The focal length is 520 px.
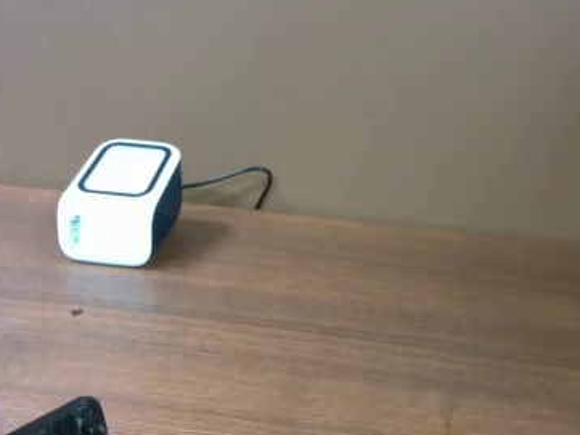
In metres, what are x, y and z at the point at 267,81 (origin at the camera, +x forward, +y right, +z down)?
(0.592, -0.022, -0.151)

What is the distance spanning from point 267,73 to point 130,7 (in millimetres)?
158

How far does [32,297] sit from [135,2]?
0.325 metres

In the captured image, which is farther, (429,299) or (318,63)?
(318,63)

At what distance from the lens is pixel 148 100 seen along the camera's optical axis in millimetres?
625

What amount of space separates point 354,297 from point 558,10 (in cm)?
36.3

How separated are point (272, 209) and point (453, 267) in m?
0.235

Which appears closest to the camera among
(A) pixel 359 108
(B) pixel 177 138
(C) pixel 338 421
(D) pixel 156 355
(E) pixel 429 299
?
(C) pixel 338 421

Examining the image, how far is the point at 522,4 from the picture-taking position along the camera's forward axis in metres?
0.514

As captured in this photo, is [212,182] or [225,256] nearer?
[225,256]

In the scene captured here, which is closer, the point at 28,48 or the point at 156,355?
the point at 156,355

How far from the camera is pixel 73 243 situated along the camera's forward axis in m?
0.509

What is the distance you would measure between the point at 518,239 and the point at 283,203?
0.944ft

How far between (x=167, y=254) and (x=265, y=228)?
0.375 feet

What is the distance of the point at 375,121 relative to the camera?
58.7cm

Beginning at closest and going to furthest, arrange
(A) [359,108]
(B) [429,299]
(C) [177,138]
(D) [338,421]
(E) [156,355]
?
1. (D) [338,421]
2. (E) [156,355]
3. (B) [429,299]
4. (A) [359,108]
5. (C) [177,138]

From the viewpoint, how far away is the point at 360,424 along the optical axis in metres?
0.332

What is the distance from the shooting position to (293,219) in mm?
630

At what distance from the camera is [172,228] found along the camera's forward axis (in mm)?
590

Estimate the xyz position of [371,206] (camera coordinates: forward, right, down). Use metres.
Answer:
(0.628, 0.101, -0.013)

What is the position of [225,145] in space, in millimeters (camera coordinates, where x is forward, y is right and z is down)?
(630, -72, -84)

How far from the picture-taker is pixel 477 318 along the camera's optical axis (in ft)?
1.459

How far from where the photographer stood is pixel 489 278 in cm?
51.3
